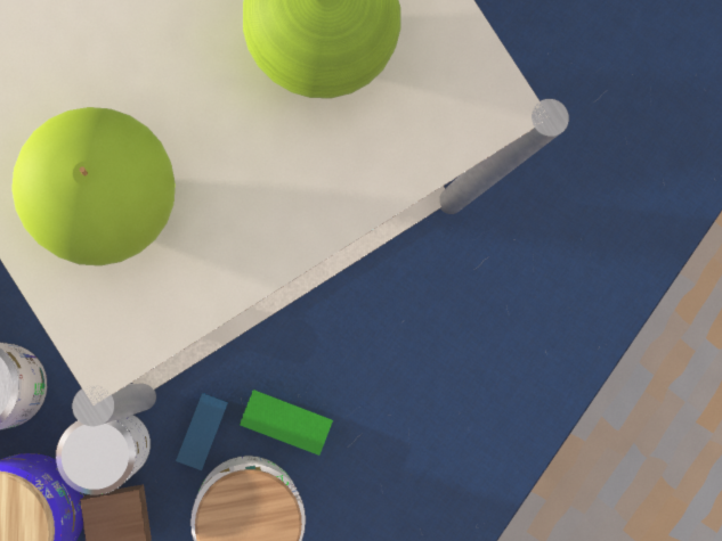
Prompt: How far does the camera sit from the jar at column 248, row 509? (Unit: cm)
Response: 78.9 centimetres

Prompt: the depth at the block at column 116, row 521? (Unit: cm)
Response: 84.0 centimetres

Prompt: Identify the one closer to the camera: the point at column 479, row 332 or the point at column 227, row 526.
Response: the point at column 227, row 526

Prompt: The block at column 116, row 521 and the point at column 181, row 47: distance? (Unit: cm)
Response: 39.3 centimetres

Prompt: I'd like the distance from the camera to the point at column 504, row 78. (Unit: cm)
Response: 63.6 centimetres

